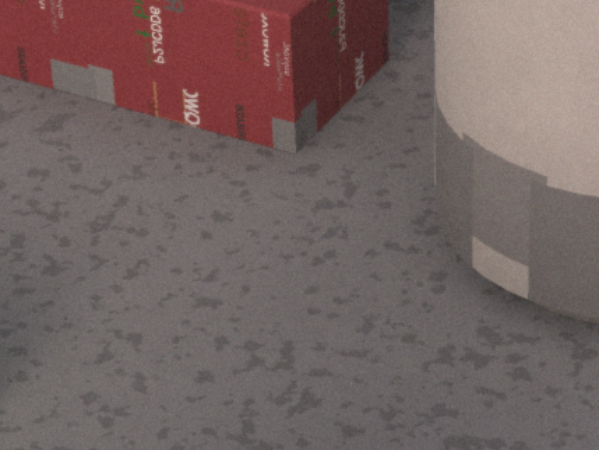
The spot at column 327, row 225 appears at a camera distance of 487 mm.
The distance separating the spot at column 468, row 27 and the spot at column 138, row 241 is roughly 95 mm.
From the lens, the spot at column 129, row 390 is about 443 mm away.
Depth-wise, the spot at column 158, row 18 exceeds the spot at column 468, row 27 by 77 mm.
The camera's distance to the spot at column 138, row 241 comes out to 485 mm.
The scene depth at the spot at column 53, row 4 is 523 mm.
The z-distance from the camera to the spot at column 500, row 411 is 433 mm.
